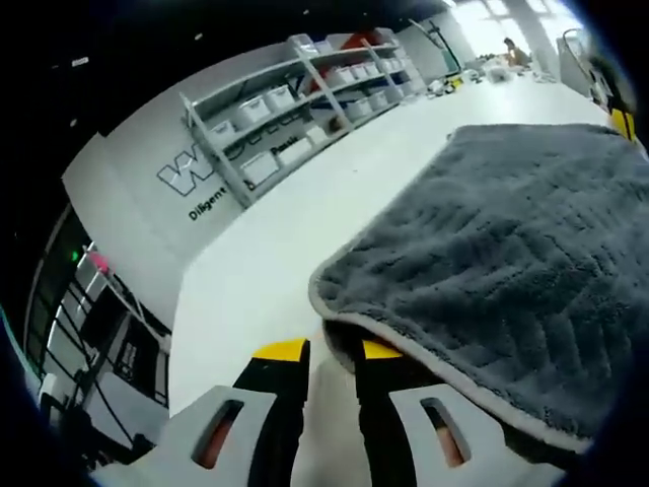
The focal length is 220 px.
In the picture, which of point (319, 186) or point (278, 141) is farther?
point (278, 141)

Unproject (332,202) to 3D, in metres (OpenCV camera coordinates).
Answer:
(0.006, -0.068, 0.355)

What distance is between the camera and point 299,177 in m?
0.77

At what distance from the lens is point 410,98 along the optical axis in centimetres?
109.8

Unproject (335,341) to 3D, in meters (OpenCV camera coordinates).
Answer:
(0.004, 0.057, 0.115)

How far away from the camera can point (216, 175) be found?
2186 millimetres

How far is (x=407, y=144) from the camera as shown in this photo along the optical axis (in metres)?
0.41

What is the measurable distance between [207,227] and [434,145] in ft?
8.05

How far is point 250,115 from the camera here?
1703mm

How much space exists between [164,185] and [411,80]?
482.1cm

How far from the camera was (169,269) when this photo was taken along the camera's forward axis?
1916mm

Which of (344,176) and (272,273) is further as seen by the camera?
(344,176)

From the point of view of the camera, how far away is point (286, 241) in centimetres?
33.2

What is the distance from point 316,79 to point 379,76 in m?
1.34

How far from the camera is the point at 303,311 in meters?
0.18

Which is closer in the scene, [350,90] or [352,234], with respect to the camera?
[352,234]

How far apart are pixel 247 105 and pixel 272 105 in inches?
11.43
